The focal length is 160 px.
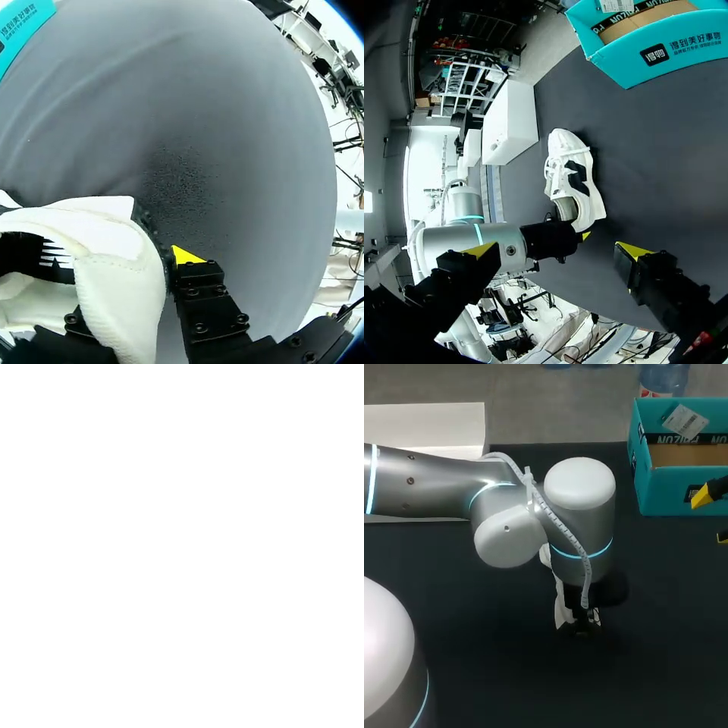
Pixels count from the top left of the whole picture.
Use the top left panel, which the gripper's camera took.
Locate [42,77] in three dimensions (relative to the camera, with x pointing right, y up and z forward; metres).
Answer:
(-0.188, 0.154, 0.123)

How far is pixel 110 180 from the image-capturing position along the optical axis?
133 mm

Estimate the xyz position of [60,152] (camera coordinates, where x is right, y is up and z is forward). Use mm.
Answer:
(-119, 31, 125)

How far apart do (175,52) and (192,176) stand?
0.16 metres

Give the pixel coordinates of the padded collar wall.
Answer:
(117, 265)

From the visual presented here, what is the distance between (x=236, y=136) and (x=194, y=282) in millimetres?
142

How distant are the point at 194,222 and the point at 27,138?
212 millimetres

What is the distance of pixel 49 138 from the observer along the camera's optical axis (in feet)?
0.40

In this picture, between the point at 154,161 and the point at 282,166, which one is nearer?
the point at 154,161

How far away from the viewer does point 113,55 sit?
0.472 feet

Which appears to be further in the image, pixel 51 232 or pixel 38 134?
pixel 38 134

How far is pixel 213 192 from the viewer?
149mm

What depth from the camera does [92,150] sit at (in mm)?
132

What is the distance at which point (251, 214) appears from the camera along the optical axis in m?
0.15

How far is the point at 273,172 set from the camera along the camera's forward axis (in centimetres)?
16.5

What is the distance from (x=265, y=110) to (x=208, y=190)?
0.441 ft

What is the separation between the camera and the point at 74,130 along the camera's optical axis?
0.13m
